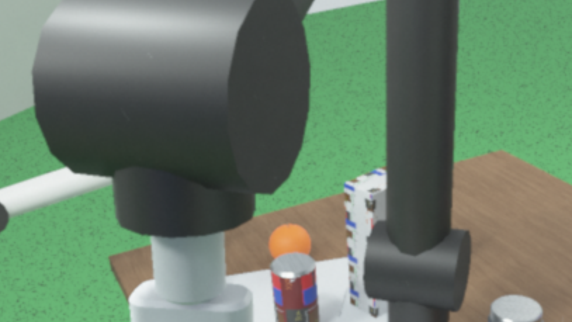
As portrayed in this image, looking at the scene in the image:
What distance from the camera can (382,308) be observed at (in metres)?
1.21

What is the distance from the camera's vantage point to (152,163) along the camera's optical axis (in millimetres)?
399

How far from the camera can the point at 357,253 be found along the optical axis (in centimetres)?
118.9

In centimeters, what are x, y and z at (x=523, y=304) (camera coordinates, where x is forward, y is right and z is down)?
(101.8, 30.3, 18.4)

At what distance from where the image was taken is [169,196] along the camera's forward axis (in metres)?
0.41

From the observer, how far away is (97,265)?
2.76m

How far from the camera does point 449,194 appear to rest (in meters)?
0.95

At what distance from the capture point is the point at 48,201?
3.896 feet

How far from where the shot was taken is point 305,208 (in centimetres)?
156.6

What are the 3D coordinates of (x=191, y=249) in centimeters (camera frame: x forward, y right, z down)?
(43.6, -5.2, 4.9)

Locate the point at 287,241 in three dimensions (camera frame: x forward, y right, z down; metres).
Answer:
(1.336, 0.002, 0.135)

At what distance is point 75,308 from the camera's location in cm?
250.8
